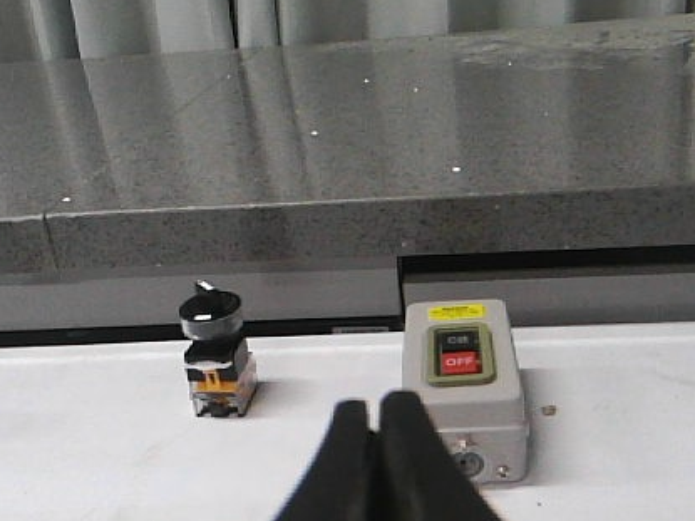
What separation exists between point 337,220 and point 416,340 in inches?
4.37

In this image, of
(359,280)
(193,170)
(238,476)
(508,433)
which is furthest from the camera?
(193,170)

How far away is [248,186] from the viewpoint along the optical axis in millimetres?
550

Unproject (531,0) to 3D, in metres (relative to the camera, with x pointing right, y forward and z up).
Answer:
(0.246, 1.087, 0.346)

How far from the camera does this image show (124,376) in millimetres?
529

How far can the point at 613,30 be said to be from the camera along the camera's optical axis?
97.6 centimetres

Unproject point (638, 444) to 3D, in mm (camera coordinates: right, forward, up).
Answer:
(147, 416, -92)

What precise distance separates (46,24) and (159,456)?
857mm

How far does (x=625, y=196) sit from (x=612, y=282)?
0.064 m

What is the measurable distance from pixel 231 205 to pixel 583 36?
607 mm

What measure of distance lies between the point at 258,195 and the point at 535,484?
0.821 feet

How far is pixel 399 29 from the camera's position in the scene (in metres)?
1.114

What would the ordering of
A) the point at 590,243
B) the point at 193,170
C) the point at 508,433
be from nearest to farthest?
the point at 508,433 < the point at 590,243 < the point at 193,170

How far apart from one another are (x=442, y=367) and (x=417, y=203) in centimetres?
13.0

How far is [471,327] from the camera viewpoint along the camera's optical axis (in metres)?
0.434

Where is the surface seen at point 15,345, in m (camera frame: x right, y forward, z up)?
(-0.229, 0.584, -0.059)

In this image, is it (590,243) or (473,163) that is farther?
(473,163)

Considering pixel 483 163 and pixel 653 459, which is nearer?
pixel 653 459

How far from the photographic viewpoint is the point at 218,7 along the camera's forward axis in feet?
3.556

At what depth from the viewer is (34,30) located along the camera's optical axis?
115.1 cm

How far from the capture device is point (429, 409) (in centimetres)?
38.1

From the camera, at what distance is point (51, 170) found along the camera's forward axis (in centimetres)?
62.7
